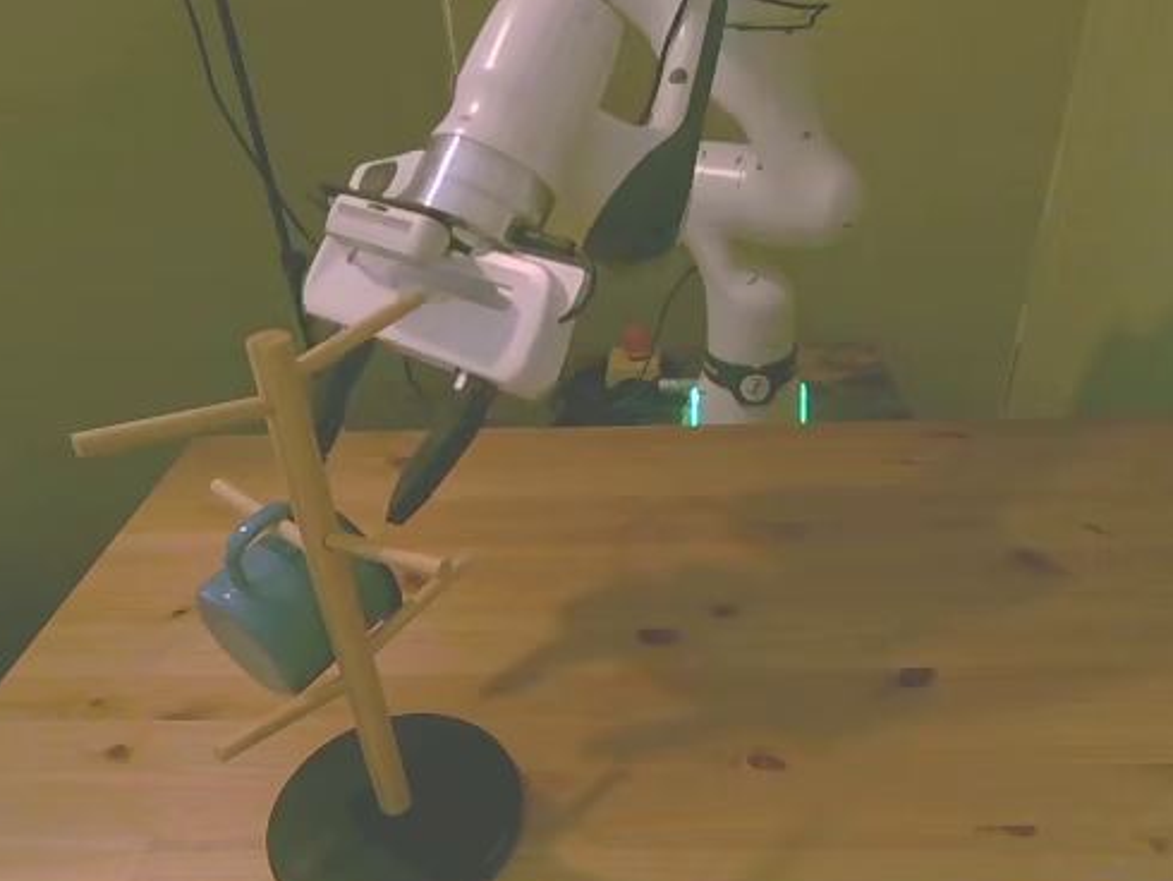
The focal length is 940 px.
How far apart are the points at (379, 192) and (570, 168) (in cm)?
13.3
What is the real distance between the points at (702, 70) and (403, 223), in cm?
26.2
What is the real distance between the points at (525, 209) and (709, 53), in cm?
23.5
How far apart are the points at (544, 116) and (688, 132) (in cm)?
15.1
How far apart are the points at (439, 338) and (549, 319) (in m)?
0.072
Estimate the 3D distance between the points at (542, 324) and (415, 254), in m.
0.116
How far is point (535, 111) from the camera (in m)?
0.558
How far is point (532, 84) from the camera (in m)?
0.553
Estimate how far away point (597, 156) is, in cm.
64.0
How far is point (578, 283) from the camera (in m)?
0.540
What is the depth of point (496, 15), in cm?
56.4
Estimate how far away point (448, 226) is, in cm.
56.3
